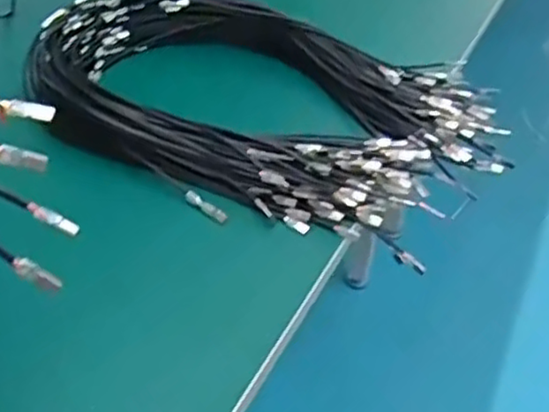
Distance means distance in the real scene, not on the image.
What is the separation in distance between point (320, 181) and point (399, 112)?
0.168 metres

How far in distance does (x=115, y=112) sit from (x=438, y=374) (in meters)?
1.604

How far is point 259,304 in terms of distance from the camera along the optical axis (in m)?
0.617

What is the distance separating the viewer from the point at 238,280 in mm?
614

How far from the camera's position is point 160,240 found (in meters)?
0.603

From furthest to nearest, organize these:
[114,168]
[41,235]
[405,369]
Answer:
[405,369]
[114,168]
[41,235]

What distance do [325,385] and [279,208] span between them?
123.5cm

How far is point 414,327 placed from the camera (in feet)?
6.589

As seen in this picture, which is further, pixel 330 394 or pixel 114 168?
pixel 330 394

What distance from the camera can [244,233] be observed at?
608 millimetres

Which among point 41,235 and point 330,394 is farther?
point 330,394

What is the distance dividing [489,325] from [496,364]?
0.120 m

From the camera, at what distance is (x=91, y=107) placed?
65.3cm

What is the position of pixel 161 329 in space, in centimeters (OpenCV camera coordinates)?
(-10.1, 11.0, 60.3)

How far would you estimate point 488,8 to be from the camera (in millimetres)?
1159

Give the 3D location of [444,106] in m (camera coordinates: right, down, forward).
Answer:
(0.186, -0.109, 0.748)

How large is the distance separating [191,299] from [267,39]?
39.2 centimetres

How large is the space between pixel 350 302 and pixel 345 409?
338 mm

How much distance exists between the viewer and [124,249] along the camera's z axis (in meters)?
0.598

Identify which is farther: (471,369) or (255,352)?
(471,369)

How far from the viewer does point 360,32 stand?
4.411 feet

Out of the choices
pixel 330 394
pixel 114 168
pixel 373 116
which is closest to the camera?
pixel 114 168

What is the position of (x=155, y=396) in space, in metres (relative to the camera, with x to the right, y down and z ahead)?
(-0.104, 0.168, 0.596)
